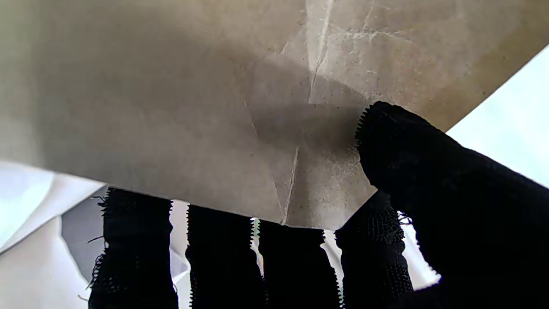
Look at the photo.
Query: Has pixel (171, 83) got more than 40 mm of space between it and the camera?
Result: Yes
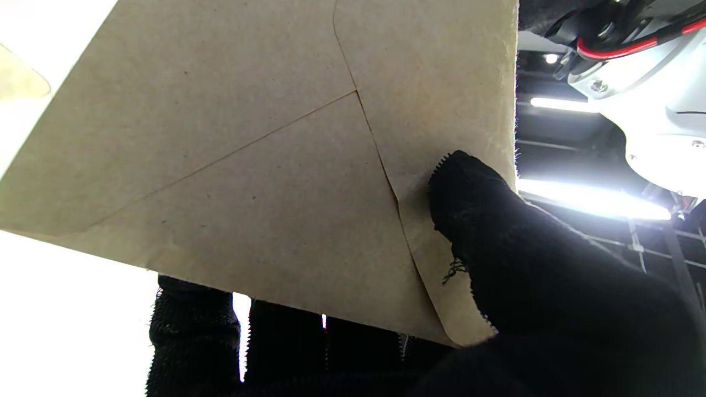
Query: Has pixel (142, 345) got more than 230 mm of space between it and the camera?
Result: Yes
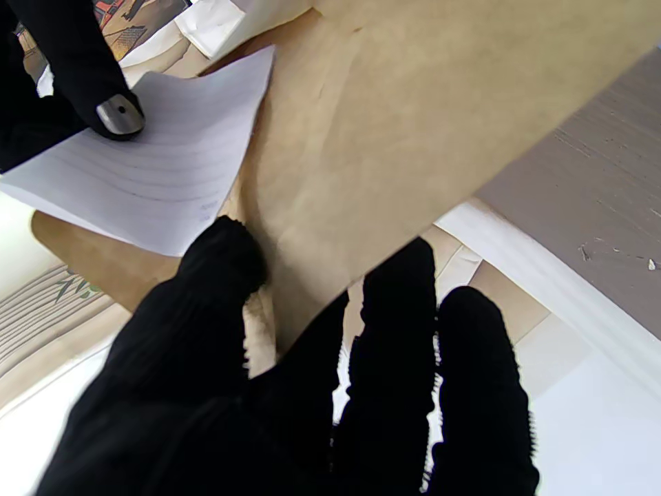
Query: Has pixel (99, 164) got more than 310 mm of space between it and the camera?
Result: No
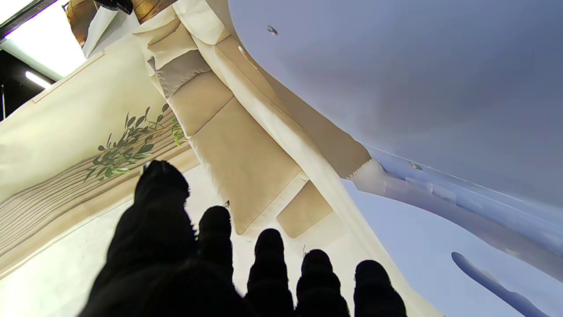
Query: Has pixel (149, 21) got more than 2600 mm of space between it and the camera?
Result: No
